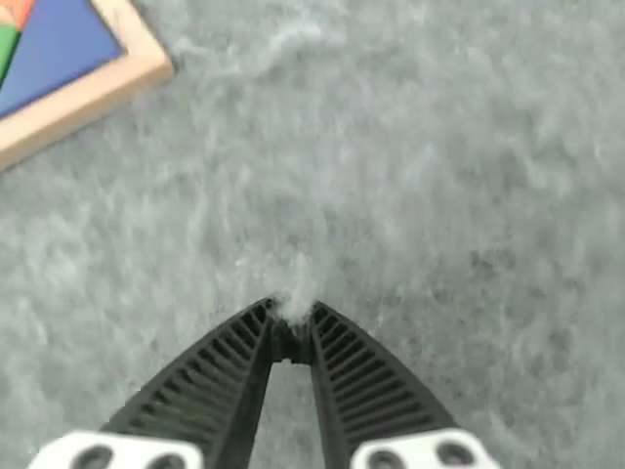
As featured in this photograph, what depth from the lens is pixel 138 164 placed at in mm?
152

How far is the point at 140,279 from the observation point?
14.3cm

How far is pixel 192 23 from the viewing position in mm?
166

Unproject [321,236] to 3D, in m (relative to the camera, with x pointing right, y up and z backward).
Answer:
(0.000, -0.001, -0.150)

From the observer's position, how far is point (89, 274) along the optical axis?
0.468 feet

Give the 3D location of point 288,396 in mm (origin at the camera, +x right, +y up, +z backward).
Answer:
(-11, -50, -138)

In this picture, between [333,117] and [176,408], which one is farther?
[333,117]

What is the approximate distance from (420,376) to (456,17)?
13.6 cm

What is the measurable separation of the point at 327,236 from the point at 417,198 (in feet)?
0.114

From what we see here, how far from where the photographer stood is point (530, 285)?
150 mm

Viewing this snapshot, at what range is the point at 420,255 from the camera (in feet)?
0.493

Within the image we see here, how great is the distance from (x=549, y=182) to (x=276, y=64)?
10.8 cm

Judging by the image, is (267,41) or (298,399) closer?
(298,399)

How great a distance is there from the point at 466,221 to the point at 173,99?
0.113 m

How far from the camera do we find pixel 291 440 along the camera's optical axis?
135 mm

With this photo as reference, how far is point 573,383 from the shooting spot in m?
0.143

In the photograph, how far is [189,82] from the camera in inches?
6.29

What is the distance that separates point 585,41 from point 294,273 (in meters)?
0.147

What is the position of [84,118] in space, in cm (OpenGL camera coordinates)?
(-8.2, 4.0, -15.2)

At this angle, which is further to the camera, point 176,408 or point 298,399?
point 298,399

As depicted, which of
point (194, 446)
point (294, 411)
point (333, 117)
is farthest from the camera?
point (333, 117)

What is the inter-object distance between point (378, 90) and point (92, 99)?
99mm

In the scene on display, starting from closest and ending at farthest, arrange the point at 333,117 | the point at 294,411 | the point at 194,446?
the point at 194,446, the point at 294,411, the point at 333,117
